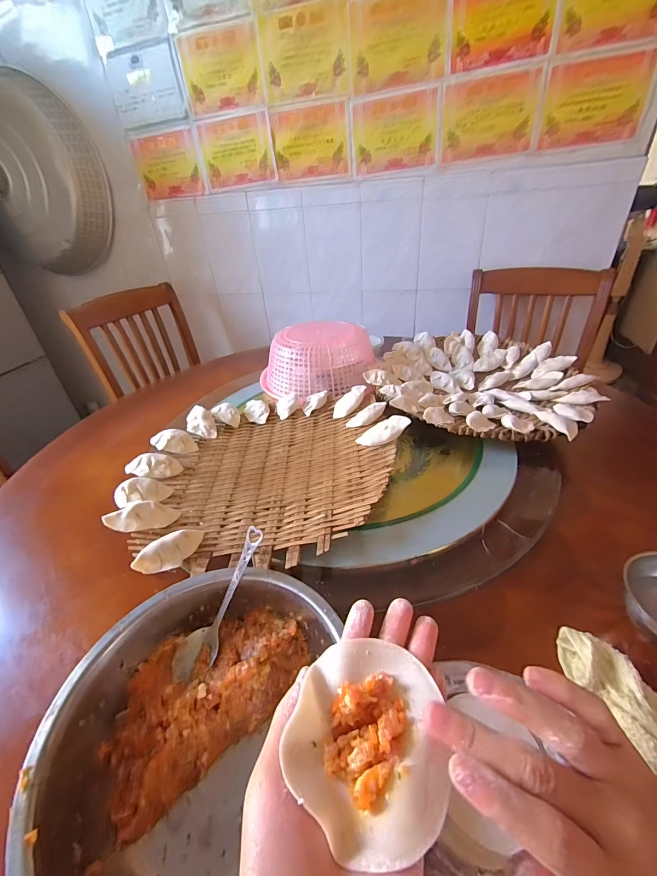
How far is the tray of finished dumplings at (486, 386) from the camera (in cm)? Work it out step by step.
Edge pixels: (364, 375), (605, 400)
Physical span across the line of sight ≈ 47.0 cm
Span in the image = √((605 − 364)² + (400 − 375)²) = 242 px
Focal length ≈ 350 px
Depth = focal length × physical span / span in the image = 350 × 47.0 / 242 = 68.0 cm
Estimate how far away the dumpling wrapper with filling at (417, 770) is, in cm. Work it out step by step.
Edge pixels: (367, 637), (368, 874)
Physical span across the line of sight ≈ 11.5 cm
Span in the image = √((368 − 367)² + (874 − 637)²) = 237 px
Depth = focal length × physical span / span in the image = 350 × 11.5 / 237 = 17.0 cm
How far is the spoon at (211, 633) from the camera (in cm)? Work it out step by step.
Edge pixels: (262, 533), (174, 682)
Physical span across the line of sight ≈ 16.7 cm
Span in the image = √((262 − 174)² + (682 − 533)²) = 173 px
Depth = focal length × physical span / span in the image = 350 × 16.7 / 173 = 33.8 cm
